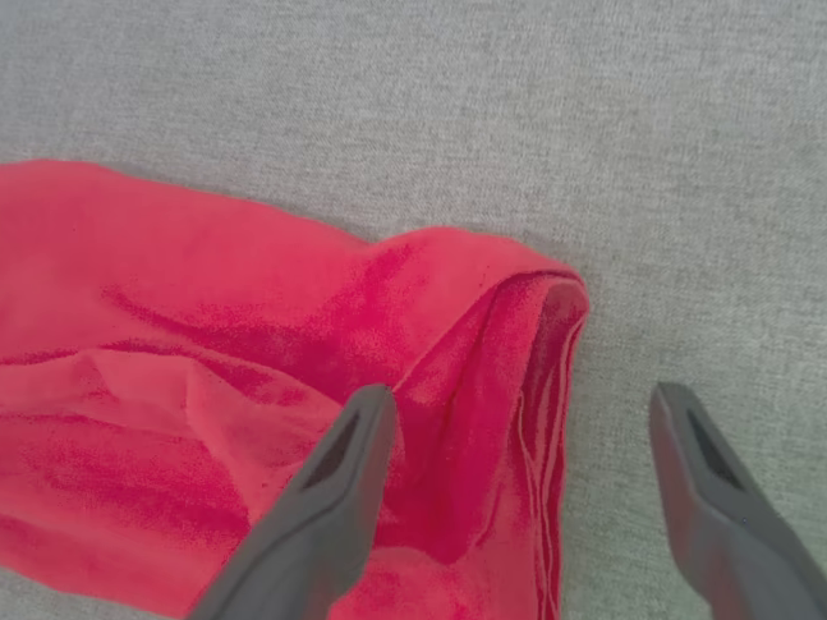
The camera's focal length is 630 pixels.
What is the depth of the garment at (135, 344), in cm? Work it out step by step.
Real size ~ 12.1 cm
Edge pixels: (90, 594), (165, 186)
Size in pixels = sqrt((165 - 90)**2 + (594 - 186)**2) = 415 px
Distance = focal length * real size / size in pixels = 630 * 12.1 / 415 = 18.4 cm
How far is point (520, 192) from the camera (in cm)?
18.3
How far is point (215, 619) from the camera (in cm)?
6.4
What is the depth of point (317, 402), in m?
0.159
